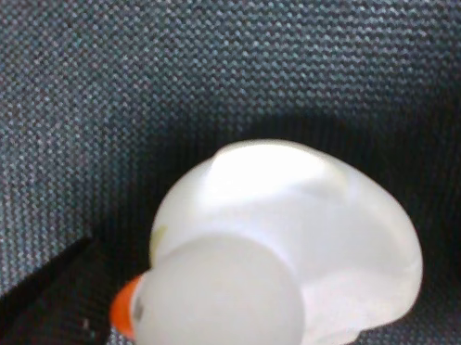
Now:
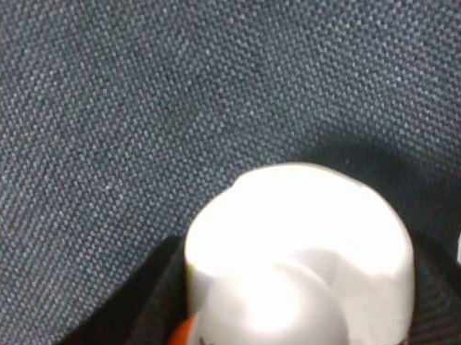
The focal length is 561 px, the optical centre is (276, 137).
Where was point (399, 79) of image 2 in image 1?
out of view
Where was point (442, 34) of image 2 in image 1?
out of view
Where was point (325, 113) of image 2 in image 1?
out of view
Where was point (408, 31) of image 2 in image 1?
out of view
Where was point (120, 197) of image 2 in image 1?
out of view
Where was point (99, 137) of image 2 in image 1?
out of view
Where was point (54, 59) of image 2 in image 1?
out of view
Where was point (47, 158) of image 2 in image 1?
out of view
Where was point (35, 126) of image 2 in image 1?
out of view
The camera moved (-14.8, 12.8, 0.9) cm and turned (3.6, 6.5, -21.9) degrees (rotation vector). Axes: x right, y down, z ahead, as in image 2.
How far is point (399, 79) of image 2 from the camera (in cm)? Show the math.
Match in image 1: out of view, so can't triangulate
Estimated depth ≈ 13.9 cm
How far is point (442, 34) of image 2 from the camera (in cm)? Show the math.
Match in image 1: out of view, so can't triangulate
Estimated depth ≈ 13.6 cm
